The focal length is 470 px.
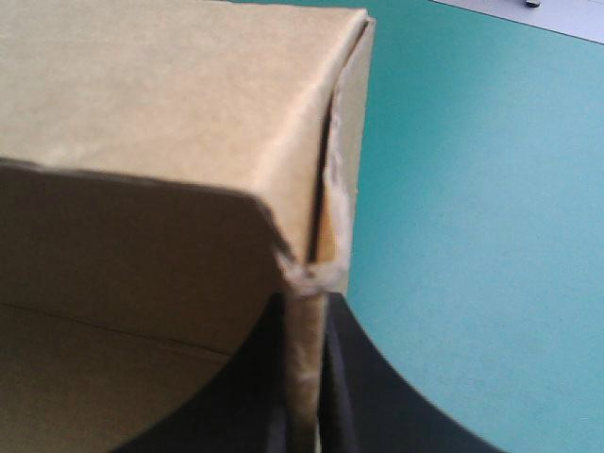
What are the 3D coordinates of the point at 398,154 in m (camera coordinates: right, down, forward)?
(0.071, -0.036, 0.337)

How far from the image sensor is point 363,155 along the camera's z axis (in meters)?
0.339

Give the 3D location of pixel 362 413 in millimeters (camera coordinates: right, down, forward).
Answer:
(9, 31, 69)

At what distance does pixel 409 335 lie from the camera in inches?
10.07

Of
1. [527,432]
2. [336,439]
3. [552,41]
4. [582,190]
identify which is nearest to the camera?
[336,439]

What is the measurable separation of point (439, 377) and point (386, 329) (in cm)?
3.5

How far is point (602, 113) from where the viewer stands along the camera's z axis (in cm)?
34.9

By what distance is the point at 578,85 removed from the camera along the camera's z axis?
370mm

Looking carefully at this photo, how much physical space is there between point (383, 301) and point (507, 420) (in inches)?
3.23

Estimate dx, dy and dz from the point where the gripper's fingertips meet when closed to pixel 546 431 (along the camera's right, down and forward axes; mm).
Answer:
(115, 76, 100)

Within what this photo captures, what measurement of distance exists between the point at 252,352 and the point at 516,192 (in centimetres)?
27.0

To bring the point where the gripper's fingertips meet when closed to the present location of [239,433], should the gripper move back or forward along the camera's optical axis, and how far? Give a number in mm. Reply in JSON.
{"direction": "back", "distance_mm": 60}

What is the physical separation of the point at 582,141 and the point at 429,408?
0.327m

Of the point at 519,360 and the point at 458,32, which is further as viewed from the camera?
the point at 458,32

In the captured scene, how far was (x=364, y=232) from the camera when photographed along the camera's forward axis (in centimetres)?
29.7

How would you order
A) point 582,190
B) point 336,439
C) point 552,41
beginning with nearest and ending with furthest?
point 336,439 → point 582,190 → point 552,41

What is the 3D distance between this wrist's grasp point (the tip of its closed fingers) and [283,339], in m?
0.029

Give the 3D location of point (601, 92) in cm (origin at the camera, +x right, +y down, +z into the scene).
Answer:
(23.3, -8.7, 36.4)

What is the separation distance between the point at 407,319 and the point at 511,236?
89 mm

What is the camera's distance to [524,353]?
24.6 centimetres

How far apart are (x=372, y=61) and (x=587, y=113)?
17.0 cm

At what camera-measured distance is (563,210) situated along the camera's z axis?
29.9cm

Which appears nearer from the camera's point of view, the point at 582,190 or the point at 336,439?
the point at 336,439

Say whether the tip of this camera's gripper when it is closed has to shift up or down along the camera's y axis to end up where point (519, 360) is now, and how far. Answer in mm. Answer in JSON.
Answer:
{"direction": "down", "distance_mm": 48}

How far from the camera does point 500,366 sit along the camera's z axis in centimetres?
24.3

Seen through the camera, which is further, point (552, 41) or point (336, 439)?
point (552, 41)

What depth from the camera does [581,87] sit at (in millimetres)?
368
